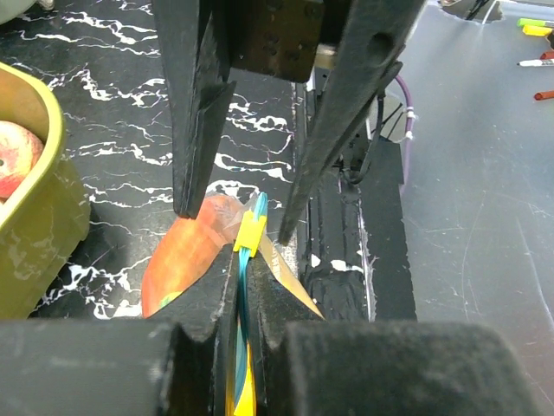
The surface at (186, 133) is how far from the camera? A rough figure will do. 5 in
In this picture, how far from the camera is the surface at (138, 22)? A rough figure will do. 22 in
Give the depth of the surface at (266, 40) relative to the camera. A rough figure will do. 6 in
